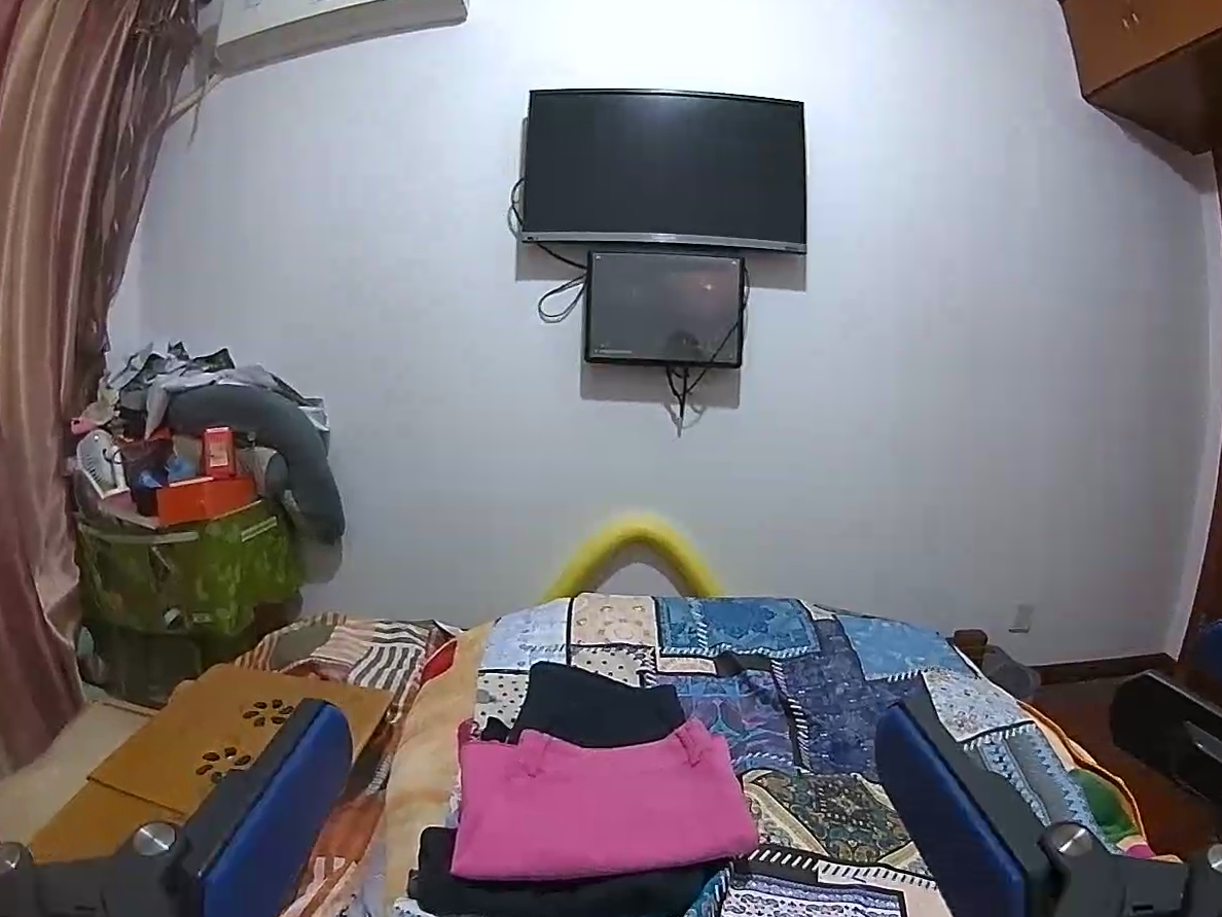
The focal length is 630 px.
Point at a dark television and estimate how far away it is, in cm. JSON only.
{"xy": [667, 166], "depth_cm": 141.3}
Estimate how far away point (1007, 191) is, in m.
1.425
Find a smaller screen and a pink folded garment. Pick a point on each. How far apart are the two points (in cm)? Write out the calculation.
Smaller screen: pixel (663, 306), depth: about 149.3 cm
Pink folded garment: pixel (601, 810), depth: about 50.6 cm
Difference across the image: about 79.5 cm
Depth difference = 149.3 - 50.6 = 98.7 cm
Total distance = sqrt(difference across the image^2 + depth difference^2) = sqrt(79.5^2 + 98.7^2) = 126.7 cm
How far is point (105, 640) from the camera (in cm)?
137.4
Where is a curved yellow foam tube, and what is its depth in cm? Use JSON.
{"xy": [619, 537], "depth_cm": 169.3}
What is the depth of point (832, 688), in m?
0.827
